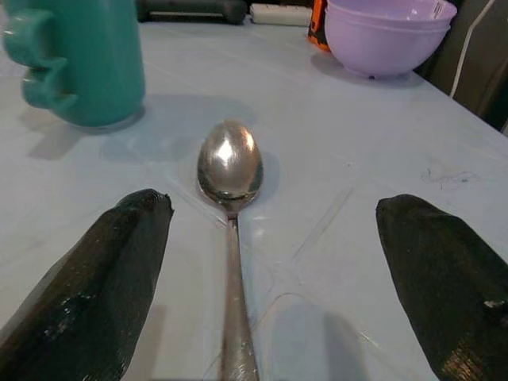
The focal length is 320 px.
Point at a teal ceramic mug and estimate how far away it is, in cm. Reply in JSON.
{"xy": [78, 48], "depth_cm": 19.7}
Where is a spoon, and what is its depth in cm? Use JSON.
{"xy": [230, 166], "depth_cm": 18.6}
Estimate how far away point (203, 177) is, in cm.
19.0
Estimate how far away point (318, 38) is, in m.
0.47
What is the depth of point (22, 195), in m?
0.18
